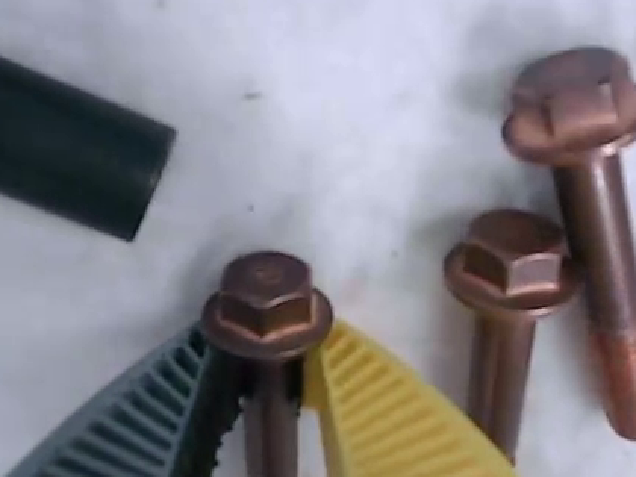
Input: Which of the spot at pixel (450, 391) and the loose black sleeve @ (28, 138) is the camera farther from?
1: the loose black sleeve @ (28, 138) 2: the spot at pixel (450, 391)
Output: 2: the spot at pixel (450, 391)
Input: Straight-line distance, the spot at pixel (223, 168) to the loose black sleeve @ (28, 138)?
1: 6.3 cm 2: 4.5 cm 3: 3.2 cm
Output: 3: 3.2 cm
Input: Depth-wise, which is further back, the spot at pixel (603, 382) or the spot at pixel (594, 193)?
1: the spot at pixel (594, 193) 2: the spot at pixel (603, 382)
Output: 2: the spot at pixel (603, 382)
Input: what depth is the spot at pixel (223, 168) at
1: 19.7 cm 2: 11.9 cm
Output: 2: 11.9 cm
Input: Tell me how far into the scene the spot at pixel (509, 236) sits, measured from the camera.
1: 12.1 cm 2: 20.1 cm
Output: 1: 12.1 cm
Input: What depth would a depth sensor at the camera report for the spot at pixel (202, 49)?
1: 11.0 cm 2: 45.2 cm 3: 91.8 cm 4: 22.3 cm
Output: 1: 11.0 cm
Input: How far does the spot at pixel (604, 149) lie from the point of view of this shot?
1: 22.7 cm 2: 11.0 cm
Output: 2: 11.0 cm
